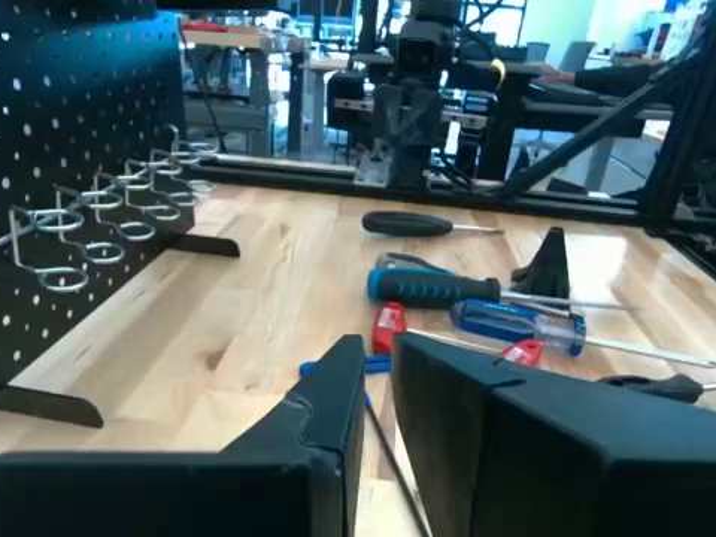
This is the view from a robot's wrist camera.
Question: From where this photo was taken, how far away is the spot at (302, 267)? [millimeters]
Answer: 497mm

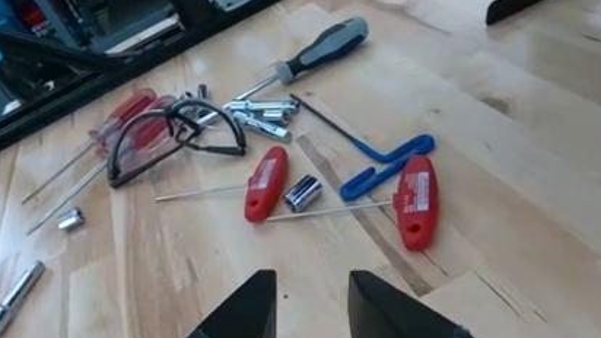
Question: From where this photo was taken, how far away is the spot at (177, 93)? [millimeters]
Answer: 569mm

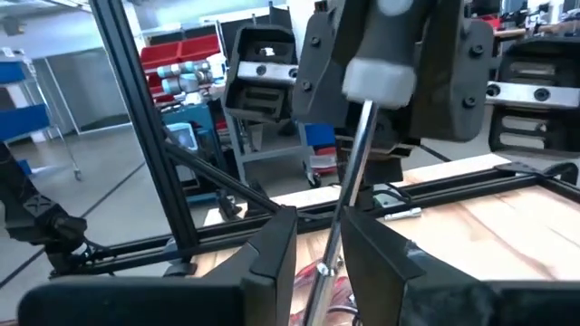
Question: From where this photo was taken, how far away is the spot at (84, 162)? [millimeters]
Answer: 4564mm

